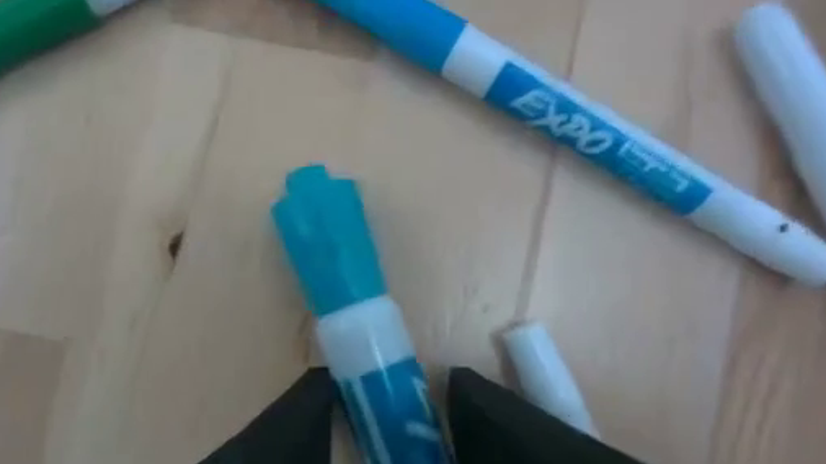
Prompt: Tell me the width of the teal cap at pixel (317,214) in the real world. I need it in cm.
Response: 1.7

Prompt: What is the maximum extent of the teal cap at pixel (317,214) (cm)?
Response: 2.8

